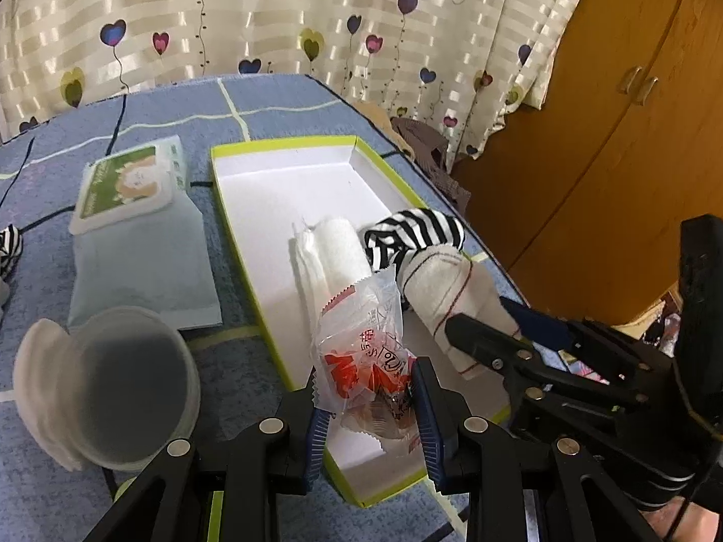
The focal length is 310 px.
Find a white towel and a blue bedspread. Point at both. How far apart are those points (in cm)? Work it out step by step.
White towel: pixel (443, 284), depth ≈ 17.2 cm
Blue bedspread: pixel (319, 536), depth ≈ 12.1 cm
Offset in the image plane ≈ 14.6 cm
Depth offset = 17.2 - 12.1 = 5.1 cm
Total distance = √(offset in the image plane² + depth offset²) = √(14.6² + 5.1²) = 15.5 cm
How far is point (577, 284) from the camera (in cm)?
81.2
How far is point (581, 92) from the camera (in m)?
0.588
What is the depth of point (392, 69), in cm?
66.2
